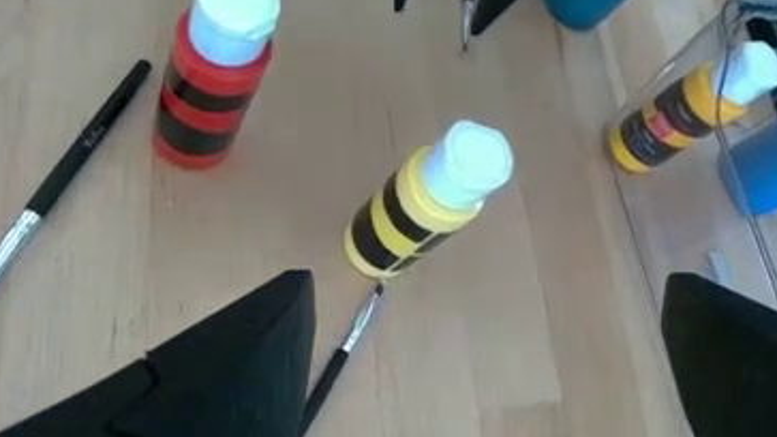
With respect to the fingers, the yellow bottle near (433,200) is located on the left.
The yellow bottle near (433,200) lies ahead of the gripper tips, along the gripper axis, by 5.5 inches.
